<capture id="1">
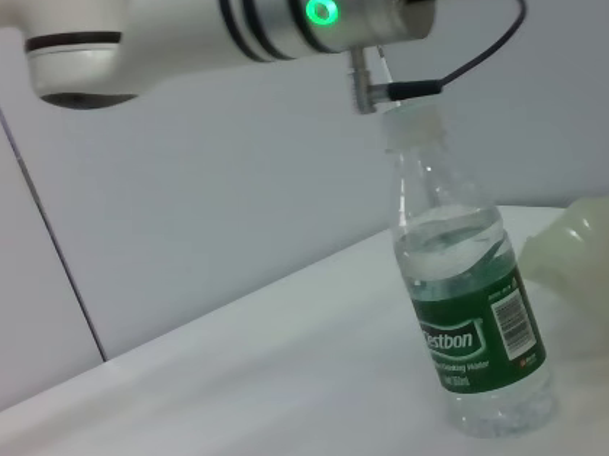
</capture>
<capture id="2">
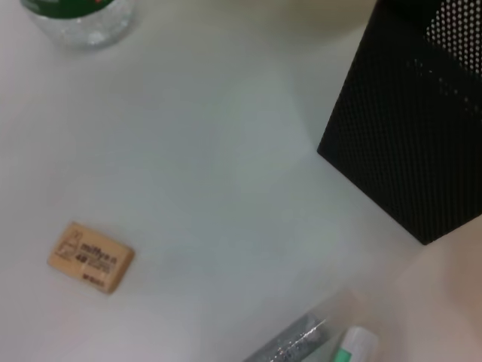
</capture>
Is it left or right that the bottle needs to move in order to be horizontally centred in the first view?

left

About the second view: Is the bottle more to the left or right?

left

